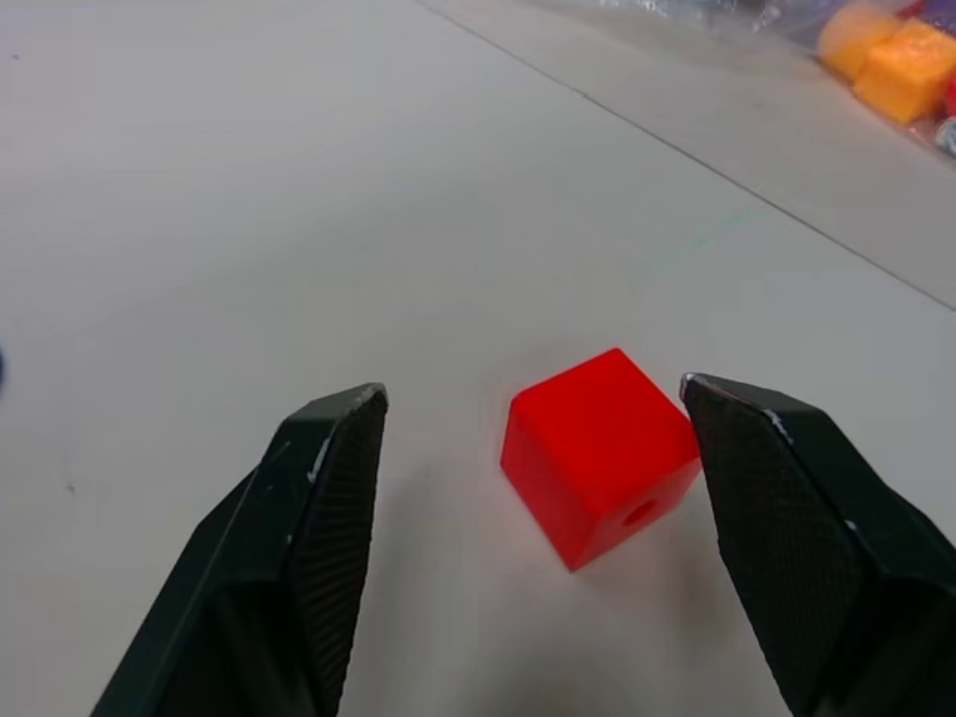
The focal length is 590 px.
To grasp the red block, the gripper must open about 3.6 cm.
